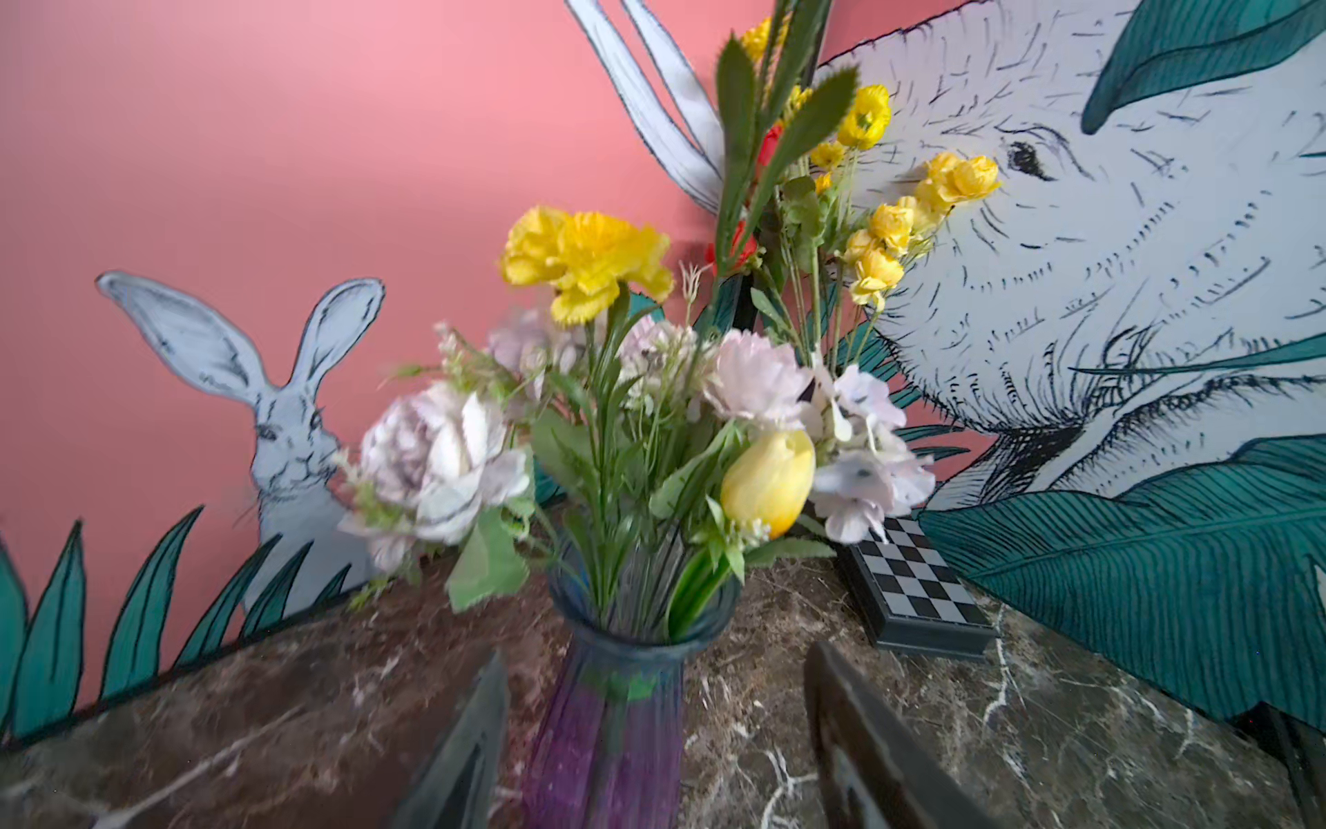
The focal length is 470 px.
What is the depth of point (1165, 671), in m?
0.558
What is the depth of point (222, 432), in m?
0.363
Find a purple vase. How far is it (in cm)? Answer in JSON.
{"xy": [609, 723], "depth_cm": 24.8}
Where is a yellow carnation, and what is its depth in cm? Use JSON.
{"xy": [585, 260], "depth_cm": 17.2}
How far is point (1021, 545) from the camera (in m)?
0.635
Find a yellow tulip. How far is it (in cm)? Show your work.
Location: (768, 488)
Endpoints: (750, 530), (785, 431)
Apparent size = √((785 - 750)² + (530 - 431)²) = 105 px
True size ≈ 3.9 cm
Distance = focal length · true size / apparent size = 470 · 3.9 / 105 = 17.5 cm
